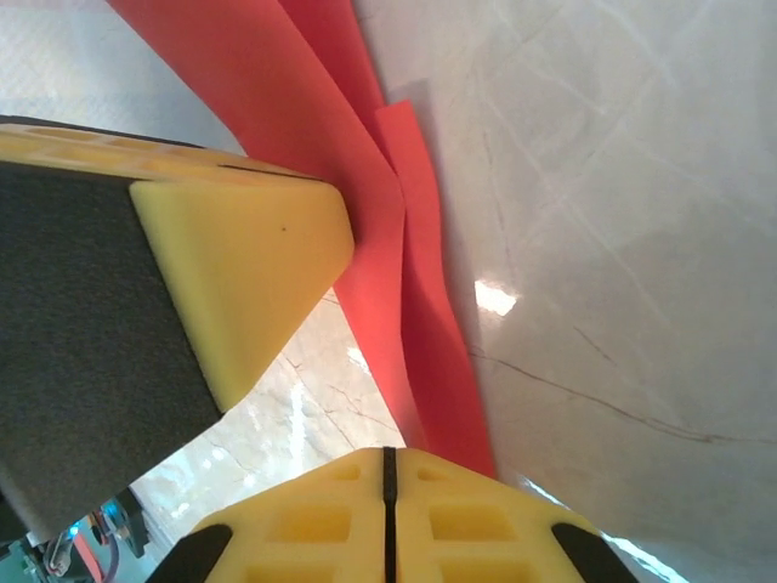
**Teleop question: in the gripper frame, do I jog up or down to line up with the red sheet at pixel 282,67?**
Up

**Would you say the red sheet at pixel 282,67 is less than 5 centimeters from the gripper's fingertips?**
Nope

